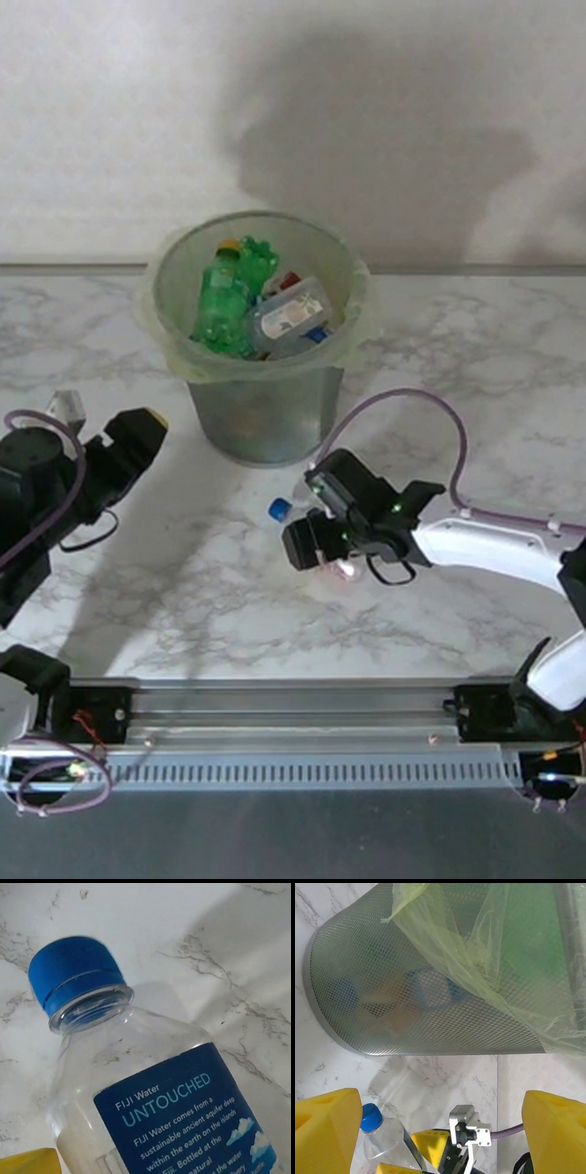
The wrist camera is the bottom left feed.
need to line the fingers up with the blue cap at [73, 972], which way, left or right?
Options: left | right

left

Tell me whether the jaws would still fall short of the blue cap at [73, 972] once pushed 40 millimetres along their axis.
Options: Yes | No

No

